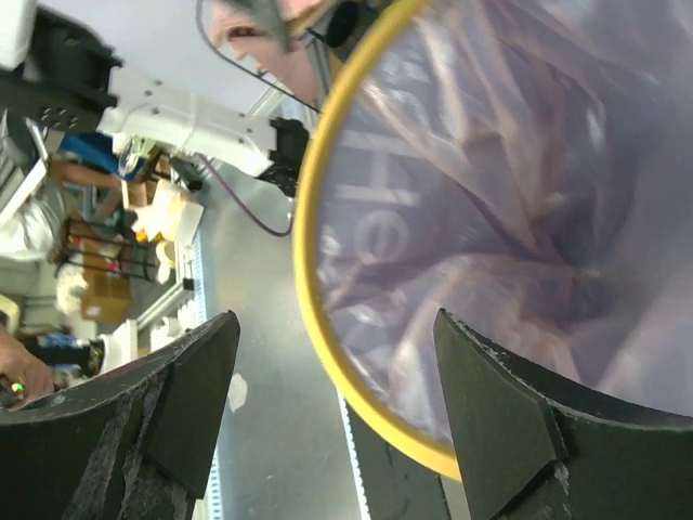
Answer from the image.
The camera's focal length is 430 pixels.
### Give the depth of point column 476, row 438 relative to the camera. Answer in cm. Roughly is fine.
I'd say 11 cm.

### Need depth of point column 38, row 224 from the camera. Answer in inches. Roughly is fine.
98 in.

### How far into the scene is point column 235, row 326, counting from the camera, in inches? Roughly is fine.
I'd estimate 6 in.

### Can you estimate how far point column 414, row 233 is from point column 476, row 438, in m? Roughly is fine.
My estimate is 0.19 m.

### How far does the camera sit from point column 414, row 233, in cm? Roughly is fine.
Around 28 cm.

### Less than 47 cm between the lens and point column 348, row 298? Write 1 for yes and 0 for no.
1

